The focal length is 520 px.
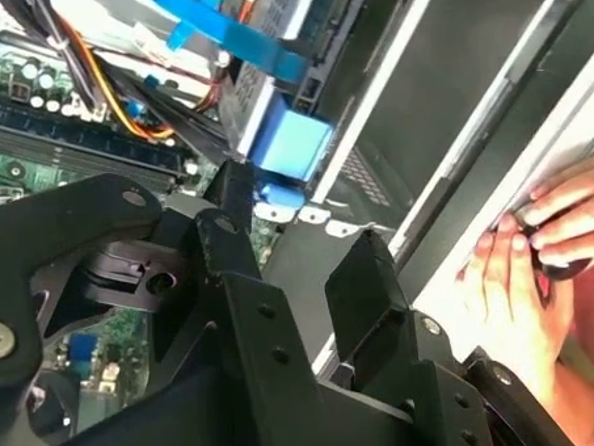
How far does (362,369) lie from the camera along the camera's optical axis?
0.126m

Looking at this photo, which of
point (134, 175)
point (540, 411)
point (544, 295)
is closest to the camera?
point (540, 411)

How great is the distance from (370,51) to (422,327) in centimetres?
12.0

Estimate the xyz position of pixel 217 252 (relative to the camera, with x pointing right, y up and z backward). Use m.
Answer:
(-0.016, -0.006, -0.106)

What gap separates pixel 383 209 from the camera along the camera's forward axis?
265mm

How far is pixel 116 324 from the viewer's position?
0.430m

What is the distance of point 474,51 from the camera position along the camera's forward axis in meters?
0.250

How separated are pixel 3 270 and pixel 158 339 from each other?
1.66 inches

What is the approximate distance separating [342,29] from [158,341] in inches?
5.46

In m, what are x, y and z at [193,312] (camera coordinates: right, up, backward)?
(-0.020, -0.018, -0.101)

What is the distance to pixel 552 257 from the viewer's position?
1.479 ft

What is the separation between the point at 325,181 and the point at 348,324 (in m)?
0.099

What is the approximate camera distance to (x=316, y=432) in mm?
71

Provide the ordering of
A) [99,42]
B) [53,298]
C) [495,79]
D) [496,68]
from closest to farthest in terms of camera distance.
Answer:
[53,298] → [495,79] → [496,68] → [99,42]

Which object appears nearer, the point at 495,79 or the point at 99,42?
the point at 495,79

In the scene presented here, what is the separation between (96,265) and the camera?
101 millimetres

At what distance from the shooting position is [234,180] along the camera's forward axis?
0.469 feet

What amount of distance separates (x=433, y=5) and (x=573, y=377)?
1.891ft

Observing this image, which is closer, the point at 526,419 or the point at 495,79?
the point at 526,419

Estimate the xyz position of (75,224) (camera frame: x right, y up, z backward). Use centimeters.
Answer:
(-4.0, 0.0, -9.1)

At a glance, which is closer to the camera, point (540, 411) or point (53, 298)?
point (53, 298)

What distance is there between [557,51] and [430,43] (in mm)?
100

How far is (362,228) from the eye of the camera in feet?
0.808
